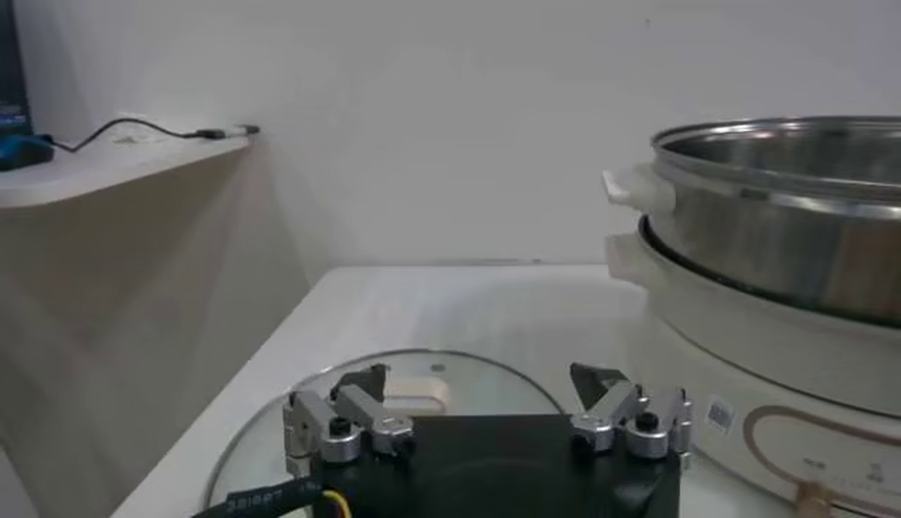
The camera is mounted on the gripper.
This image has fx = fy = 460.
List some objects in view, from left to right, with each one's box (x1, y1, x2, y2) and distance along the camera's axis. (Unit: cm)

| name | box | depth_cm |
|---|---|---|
| glass pot lid | [204, 349, 563, 507] | 40.2 |
| stainless steel steamer pot | [604, 117, 901, 327] | 23.7 |
| white electric cooker | [607, 227, 901, 517] | 27.6 |

